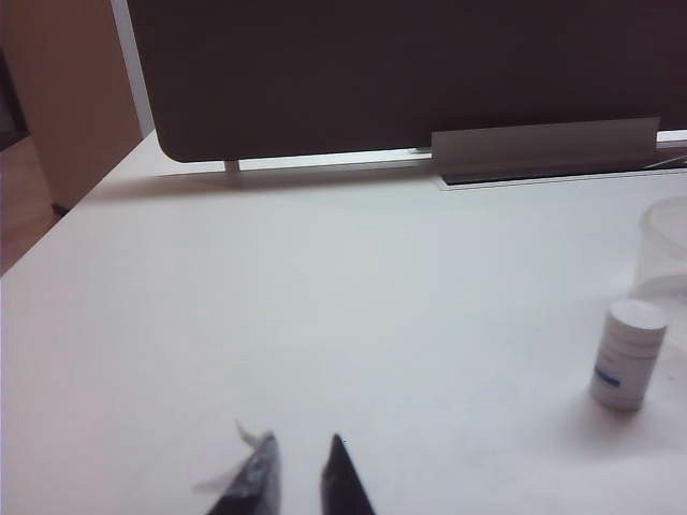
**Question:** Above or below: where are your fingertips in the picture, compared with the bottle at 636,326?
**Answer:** below

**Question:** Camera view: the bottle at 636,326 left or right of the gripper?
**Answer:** right

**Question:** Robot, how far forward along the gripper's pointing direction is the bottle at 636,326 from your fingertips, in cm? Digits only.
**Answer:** 16.4

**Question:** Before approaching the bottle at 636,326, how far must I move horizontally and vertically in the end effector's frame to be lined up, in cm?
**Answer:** 17.0 to the right, 9.1 down

